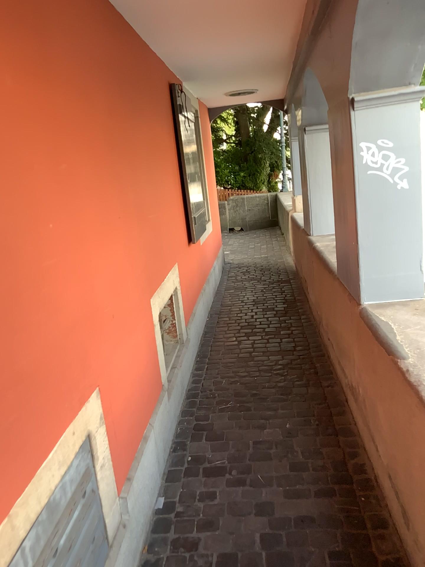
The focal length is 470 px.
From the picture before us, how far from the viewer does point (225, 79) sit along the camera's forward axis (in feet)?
14.2

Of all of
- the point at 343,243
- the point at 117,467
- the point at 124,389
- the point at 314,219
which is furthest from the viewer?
the point at 314,219

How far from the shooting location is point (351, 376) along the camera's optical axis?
2439 mm

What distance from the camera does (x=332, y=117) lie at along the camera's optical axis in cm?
228

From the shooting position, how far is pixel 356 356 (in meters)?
2.31

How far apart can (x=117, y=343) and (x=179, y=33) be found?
1.93 metres

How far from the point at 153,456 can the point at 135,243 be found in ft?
3.29

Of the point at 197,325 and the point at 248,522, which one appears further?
the point at 197,325

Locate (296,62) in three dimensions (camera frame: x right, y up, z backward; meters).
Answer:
(0.68, 1.80, -3.86)

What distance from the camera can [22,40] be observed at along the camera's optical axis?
50.2 inches

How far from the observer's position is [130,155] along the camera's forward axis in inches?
92.4

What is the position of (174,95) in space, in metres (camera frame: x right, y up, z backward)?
(-0.30, 1.46, -3.69)

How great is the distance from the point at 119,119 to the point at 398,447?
1798 millimetres

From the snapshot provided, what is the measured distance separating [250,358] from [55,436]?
2.37 m

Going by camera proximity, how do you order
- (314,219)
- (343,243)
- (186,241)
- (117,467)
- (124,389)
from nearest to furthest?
1. (117,467)
2. (124,389)
3. (343,243)
4. (186,241)
5. (314,219)

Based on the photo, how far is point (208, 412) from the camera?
9.29 ft

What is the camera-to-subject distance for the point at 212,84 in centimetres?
456

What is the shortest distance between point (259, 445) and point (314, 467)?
326 millimetres

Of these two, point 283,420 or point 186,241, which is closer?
point 283,420

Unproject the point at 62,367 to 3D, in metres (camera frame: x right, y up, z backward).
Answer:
(-0.43, -0.24, -1.34)

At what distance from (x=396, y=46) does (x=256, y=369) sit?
2185 millimetres

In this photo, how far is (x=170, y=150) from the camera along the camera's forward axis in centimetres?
341

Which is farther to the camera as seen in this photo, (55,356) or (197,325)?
(197,325)
